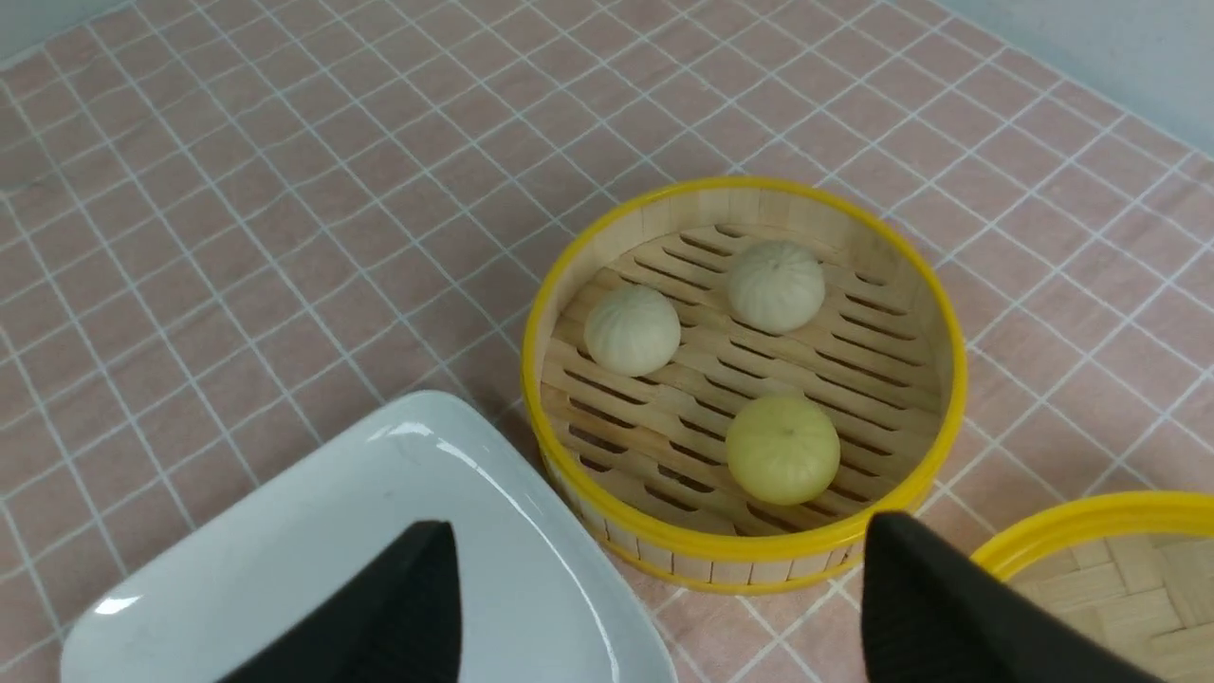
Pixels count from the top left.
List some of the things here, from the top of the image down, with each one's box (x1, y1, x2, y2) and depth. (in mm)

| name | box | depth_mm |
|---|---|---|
| bamboo steamer basket | [522, 177, 966, 594] | 444 |
| white plate | [62, 392, 675, 683] | 430 |
| bamboo steamer basket | [973, 491, 1214, 683] | 393 |

